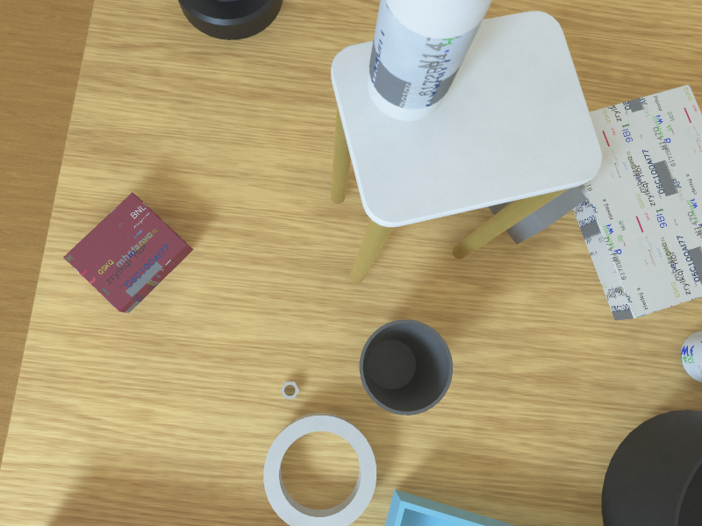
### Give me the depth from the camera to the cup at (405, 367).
approx. 21.4 inches

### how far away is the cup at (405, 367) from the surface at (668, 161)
approx. 13.5 inches

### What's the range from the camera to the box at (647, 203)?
approx. 21.7 inches

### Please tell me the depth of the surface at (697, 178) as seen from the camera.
approx. 22.0 inches

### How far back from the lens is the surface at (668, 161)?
approx. 22.1 inches

